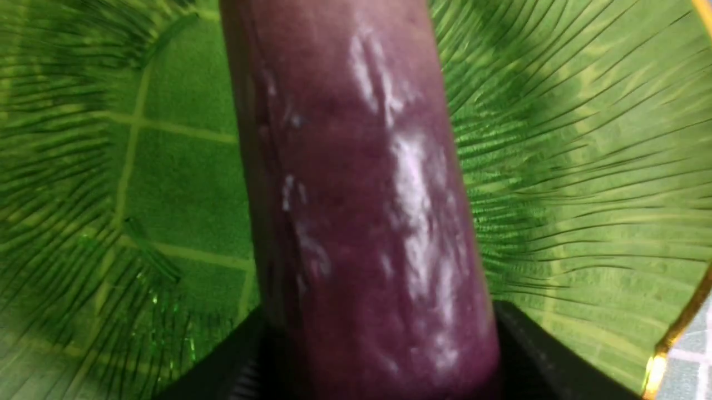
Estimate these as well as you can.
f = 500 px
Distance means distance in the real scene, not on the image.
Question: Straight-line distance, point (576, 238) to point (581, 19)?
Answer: roughly 2.5 inches

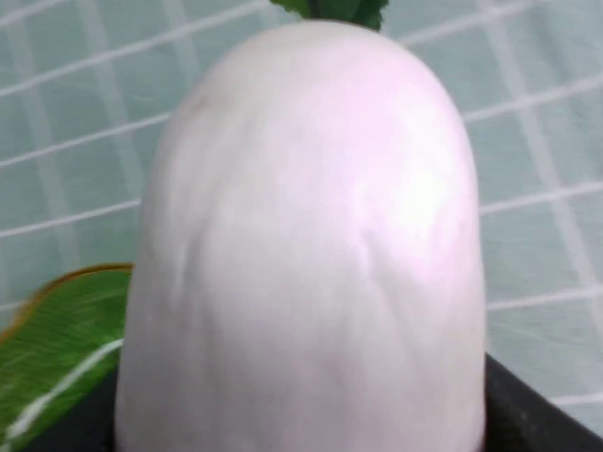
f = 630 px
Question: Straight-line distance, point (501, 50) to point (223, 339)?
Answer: roughly 9.8 inches

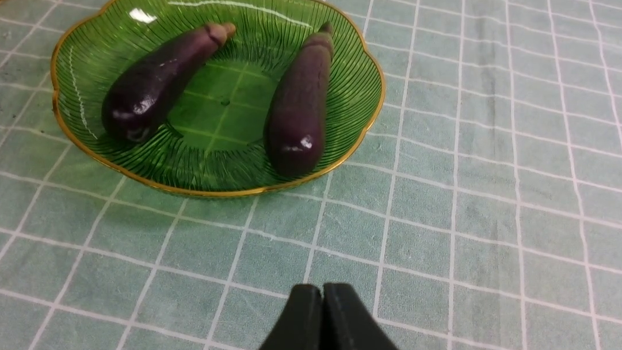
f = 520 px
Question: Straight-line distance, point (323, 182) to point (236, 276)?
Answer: roughly 3.9 inches

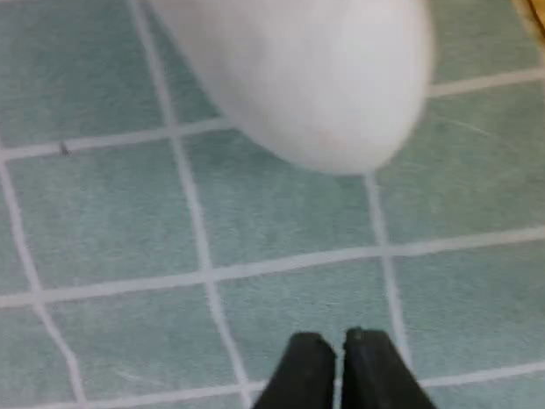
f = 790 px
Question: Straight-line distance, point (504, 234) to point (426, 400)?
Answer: roughly 4.5 inches

